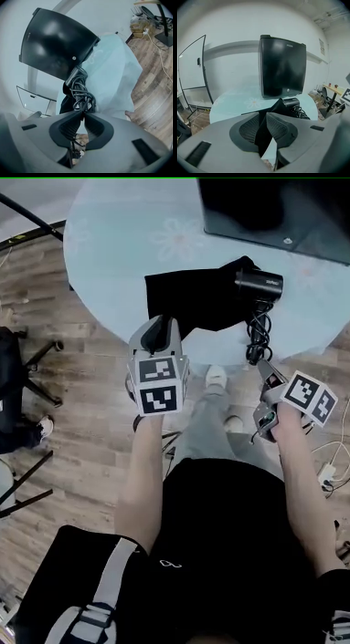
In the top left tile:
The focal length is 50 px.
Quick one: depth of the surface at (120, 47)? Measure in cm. 13.9 cm.
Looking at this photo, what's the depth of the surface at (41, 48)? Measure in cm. 19.6 cm.
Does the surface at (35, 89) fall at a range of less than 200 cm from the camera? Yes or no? Yes.
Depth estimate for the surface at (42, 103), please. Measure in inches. 38.9 in.
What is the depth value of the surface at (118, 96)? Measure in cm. 11.8 cm.
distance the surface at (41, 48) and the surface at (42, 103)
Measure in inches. 52.5 in.
